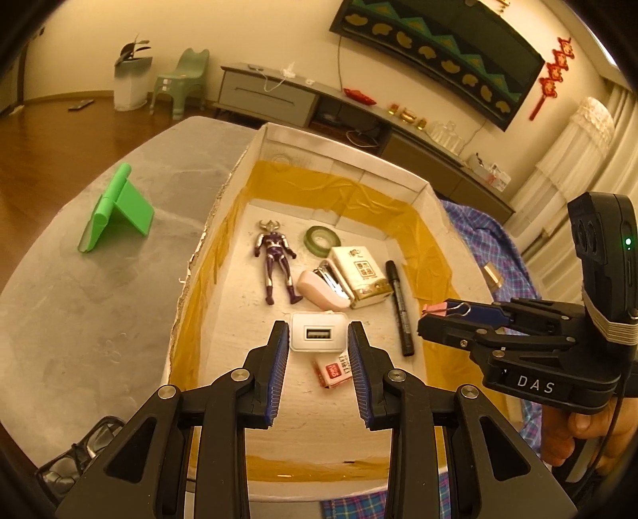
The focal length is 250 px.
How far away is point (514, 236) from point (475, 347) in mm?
2048

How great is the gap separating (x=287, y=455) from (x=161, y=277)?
20.4 centimetres

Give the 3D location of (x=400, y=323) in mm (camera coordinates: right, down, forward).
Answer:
(100, 69, 271)

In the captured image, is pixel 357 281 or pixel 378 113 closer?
pixel 357 281

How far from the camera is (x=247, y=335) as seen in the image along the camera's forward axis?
21.2cm

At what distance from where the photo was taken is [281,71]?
1.248 m

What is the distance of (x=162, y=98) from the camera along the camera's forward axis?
1.302 meters

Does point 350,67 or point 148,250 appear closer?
point 148,250

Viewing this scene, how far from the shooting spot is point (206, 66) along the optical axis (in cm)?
123.8

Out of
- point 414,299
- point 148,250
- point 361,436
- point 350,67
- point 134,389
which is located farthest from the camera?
point 350,67

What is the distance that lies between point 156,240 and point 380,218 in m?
0.294

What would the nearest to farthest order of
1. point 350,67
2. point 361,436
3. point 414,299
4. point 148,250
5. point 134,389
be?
point 134,389, point 361,436, point 148,250, point 414,299, point 350,67

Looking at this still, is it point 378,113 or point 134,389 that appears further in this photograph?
point 378,113

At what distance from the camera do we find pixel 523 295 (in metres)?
0.450

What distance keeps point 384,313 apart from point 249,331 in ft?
0.521

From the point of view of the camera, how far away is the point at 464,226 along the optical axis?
54.6 cm

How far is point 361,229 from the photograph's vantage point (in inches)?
14.01

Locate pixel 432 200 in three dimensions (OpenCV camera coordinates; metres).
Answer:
(0.148, -0.081, 0.279)

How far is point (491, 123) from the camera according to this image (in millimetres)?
1282

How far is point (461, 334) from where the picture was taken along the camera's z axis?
126 mm

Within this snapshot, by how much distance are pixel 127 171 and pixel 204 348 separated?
22.4cm

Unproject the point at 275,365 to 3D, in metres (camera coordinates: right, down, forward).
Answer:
(-0.015, 0.038, 0.086)

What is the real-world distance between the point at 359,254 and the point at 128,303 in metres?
0.261
